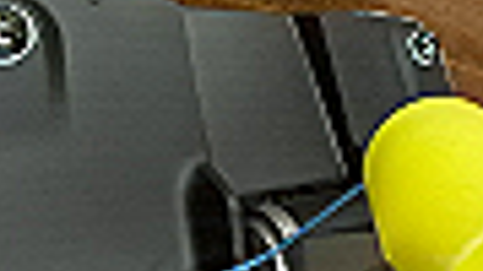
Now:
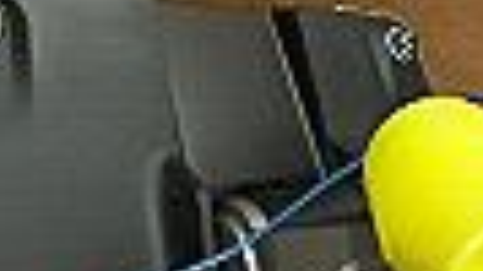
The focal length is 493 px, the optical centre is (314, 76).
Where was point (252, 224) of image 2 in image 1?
[281, 230]
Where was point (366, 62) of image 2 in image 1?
[388, 64]
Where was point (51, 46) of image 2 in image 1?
[84, 55]
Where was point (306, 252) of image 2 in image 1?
[337, 259]
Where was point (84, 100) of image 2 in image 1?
[116, 108]
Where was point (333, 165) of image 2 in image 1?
[357, 168]
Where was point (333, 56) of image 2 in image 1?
[356, 60]
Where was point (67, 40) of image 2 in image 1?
[99, 50]
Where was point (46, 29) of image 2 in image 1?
[78, 39]
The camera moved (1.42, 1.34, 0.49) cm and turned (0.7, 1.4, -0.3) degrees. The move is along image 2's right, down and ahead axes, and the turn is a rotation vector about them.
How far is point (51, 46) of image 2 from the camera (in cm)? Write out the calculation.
Match in image 1: (84, 55)
Lens distortion: small
Without the rotation = (84, 55) rotated by (-0.7, -1.4, 0.3) degrees = (69, 60)
Parallax in x = 69 - 51 = 18 px
Pixels from centre = 69 - 314 = -245 px
Depth = (focal length * move right - pixels from centre * move ahead) / parallax = (493 * 1.42 - (-245) * 0.49) / 18 = (700.06 - (-120.05)) / 18 = 820.11 / 18 = 45.6 cm
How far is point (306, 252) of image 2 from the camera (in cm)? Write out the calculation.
Match in image 1: (337, 259)
Lens distortion: small
Without the rotation = (337, 259) rotated by (-0.7, -1.4, 0.3) degrees = (324, 266)
Parallax in x = 324 - 306 = 18 px
Pixels from centre = 324 - 314 = 10 px
Depth = (focal length * move right - pixels from centre * move ahead) / parallax = (493 * 1.42 - 10 * 0.49) / 18 = (700.06 - 4.9) / 18 = 695.16 / 18 = 38.6 cm
